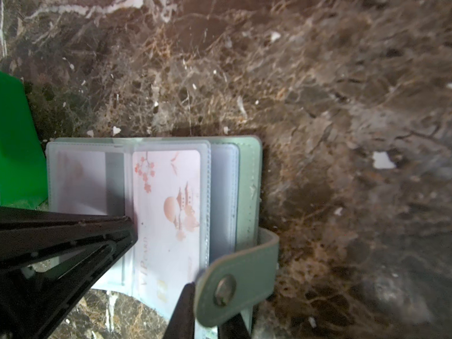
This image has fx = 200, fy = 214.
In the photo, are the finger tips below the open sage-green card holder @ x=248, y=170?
Yes.
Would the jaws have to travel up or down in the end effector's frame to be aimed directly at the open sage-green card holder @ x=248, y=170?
Go up.
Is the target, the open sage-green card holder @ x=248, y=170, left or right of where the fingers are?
Right, judging by the image.
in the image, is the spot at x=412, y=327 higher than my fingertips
No.
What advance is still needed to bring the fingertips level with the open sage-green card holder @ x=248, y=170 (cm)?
2.3 cm along the approach axis.
